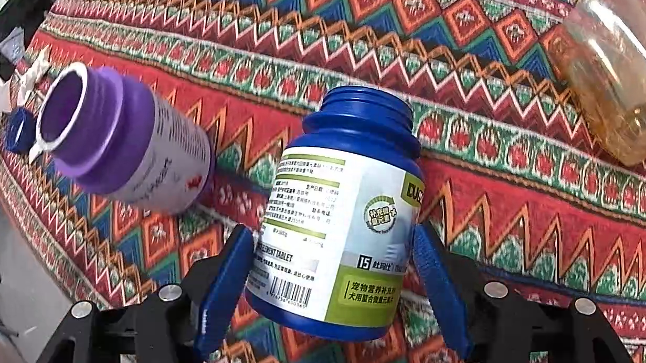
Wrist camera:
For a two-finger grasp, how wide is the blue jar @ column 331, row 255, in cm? Close to 5.4 cm.
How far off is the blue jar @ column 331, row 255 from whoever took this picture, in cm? I'd say 10.1 cm.
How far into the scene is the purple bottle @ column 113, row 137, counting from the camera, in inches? That's 4.3 in.
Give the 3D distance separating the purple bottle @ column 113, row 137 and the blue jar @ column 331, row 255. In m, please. Just about 0.098 m.
